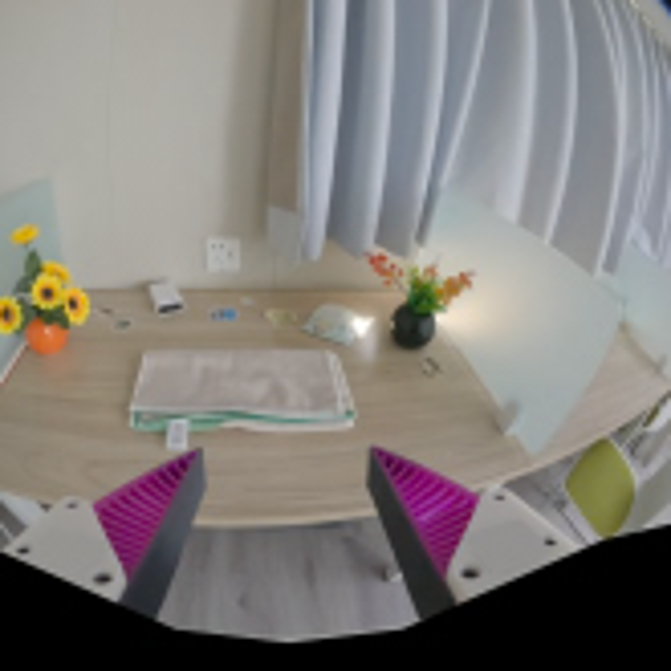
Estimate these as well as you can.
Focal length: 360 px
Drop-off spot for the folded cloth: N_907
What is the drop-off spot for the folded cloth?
N_907
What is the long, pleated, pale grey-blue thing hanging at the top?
It is a curtain.
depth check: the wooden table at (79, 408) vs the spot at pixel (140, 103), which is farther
Of the pair the wooden table at (79, 408) and the spot at pixel (140, 103), the one farther out is the spot at pixel (140, 103).
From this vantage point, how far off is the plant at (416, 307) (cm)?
In this image, the depth of the plant at (416, 307) is roughly 74.9 cm.
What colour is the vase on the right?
The vase on the right is black.
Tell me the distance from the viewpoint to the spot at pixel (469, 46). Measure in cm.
The photo places the spot at pixel (469, 46) at a depth of 58.4 cm.
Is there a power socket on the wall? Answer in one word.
Yes
